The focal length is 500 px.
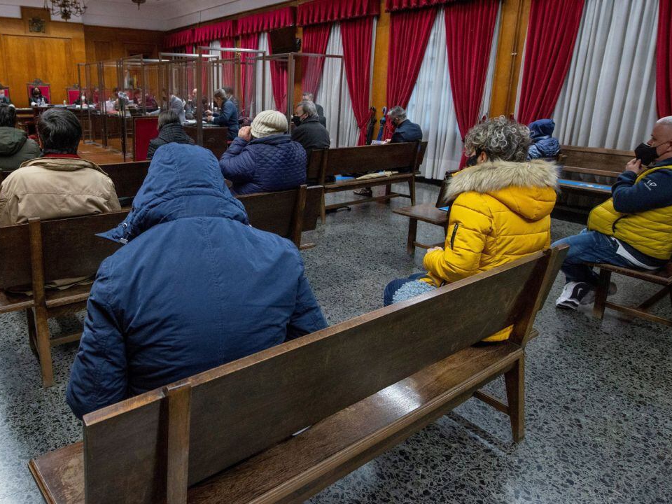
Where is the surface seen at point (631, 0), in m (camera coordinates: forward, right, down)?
(5.13, 3.03, -2.58)

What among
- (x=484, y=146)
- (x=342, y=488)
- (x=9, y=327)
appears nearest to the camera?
(x=342, y=488)

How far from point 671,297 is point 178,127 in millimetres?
3589

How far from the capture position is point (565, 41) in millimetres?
5643

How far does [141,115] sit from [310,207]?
5069 millimetres

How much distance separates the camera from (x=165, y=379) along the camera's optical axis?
102 cm

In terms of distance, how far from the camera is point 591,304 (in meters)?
3.18

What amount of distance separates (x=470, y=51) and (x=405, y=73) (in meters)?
1.19

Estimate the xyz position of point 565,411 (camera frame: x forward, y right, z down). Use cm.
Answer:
(209, 96, 67)

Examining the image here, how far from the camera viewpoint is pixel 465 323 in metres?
1.48

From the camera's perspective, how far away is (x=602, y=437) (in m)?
1.95

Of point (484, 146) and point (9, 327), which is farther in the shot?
point (9, 327)

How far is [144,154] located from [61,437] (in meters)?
5.09

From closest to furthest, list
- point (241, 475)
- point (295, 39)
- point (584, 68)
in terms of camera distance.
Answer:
1. point (241, 475)
2. point (584, 68)
3. point (295, 39)

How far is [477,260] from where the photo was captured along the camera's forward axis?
6.03ft

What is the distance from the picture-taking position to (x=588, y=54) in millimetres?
5537

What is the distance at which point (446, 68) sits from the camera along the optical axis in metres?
7.12

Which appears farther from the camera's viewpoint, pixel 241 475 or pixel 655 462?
pixel 655 462

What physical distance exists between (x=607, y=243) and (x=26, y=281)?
9.54ft

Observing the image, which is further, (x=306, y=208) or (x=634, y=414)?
(x=306, y=208)

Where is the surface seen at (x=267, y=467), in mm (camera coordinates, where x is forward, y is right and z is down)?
(1127, -155, 491)

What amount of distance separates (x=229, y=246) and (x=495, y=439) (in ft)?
4.67

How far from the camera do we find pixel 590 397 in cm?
220
